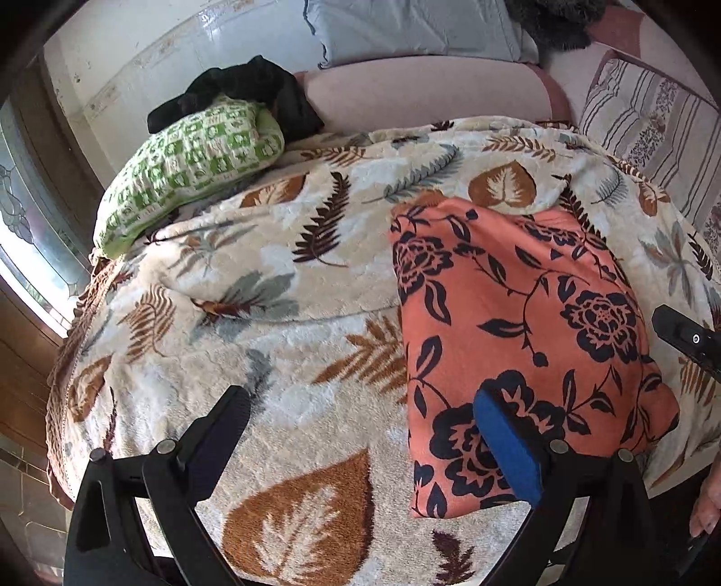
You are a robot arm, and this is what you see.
> Does the camera see point (219,517) at a greater distance than point (275,190)? True or false?
False.
> Tell me which of point (500,113) and point (403,253) sits nearer to the lens. Answer in a sentence.
Of point (500,113) and point (403,253), nearest the camera position is point (403,253).
> I need the actual distance from point (275,190) to point (176,331), not the on-screen one. (Unit: mm) Answer in a sentence.
As the crow flies, point (275,190) to point (176,331) is 300 mm.
> Which one is more distant from the lens: point (478,504) or point (238,282)? Answer in a sentence.
Given point (478,504) and point (238,282), the farther one from the lens is point (238,282).
> dist point (478,504) to point (403,253), in mm? Answer in a sentence.
The Euclidean distance from point (478,504) to point (403,253) measures 198 mm.
